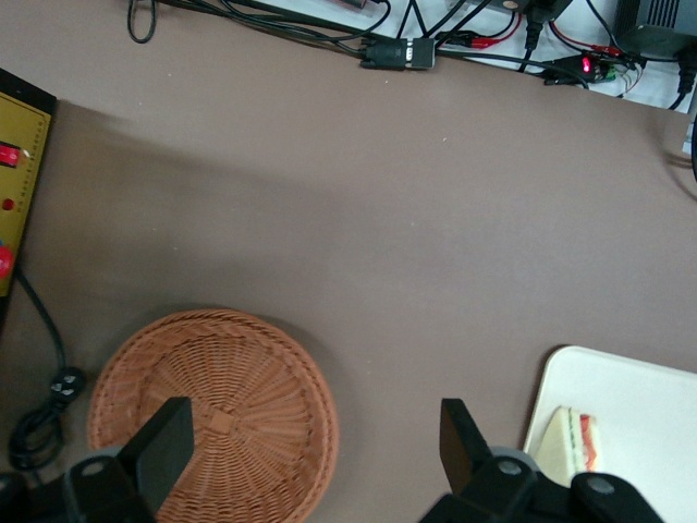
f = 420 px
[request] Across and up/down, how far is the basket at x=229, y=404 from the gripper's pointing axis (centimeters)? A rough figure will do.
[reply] 14 cm to the left; 18 cm down.
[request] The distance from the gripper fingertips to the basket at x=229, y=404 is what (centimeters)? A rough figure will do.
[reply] About 40 cm.
